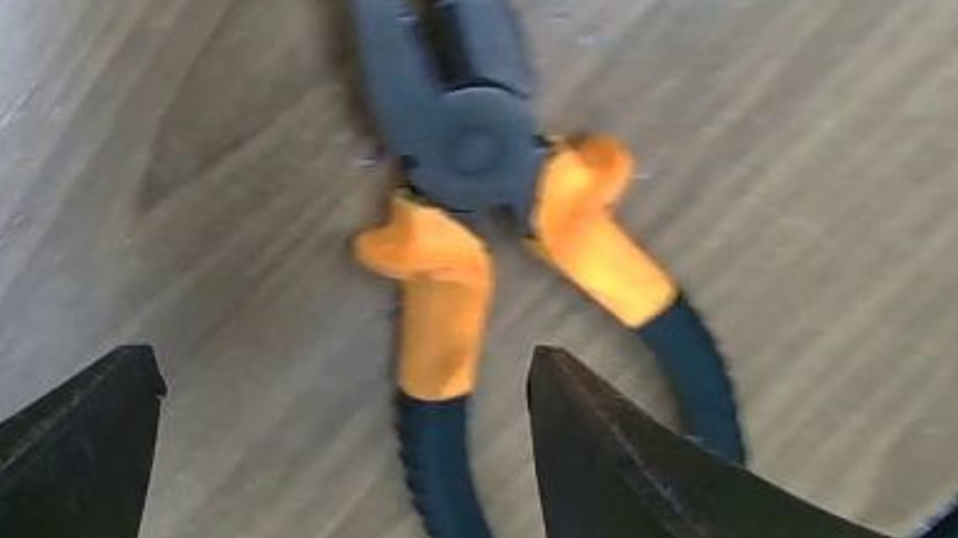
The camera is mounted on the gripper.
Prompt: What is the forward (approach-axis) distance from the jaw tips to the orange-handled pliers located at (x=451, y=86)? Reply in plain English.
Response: 0.04 metres or so.

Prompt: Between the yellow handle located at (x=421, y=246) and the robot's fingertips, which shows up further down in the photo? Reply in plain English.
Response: The robot's fingertips are further down in the photo.

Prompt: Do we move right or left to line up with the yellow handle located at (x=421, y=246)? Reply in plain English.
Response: Right, as far as I can tell.

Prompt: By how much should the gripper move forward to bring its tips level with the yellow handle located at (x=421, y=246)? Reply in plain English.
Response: 0.02 metres from the fingertips.

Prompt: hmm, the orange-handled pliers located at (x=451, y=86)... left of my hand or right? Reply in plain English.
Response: Right, judging by the image.

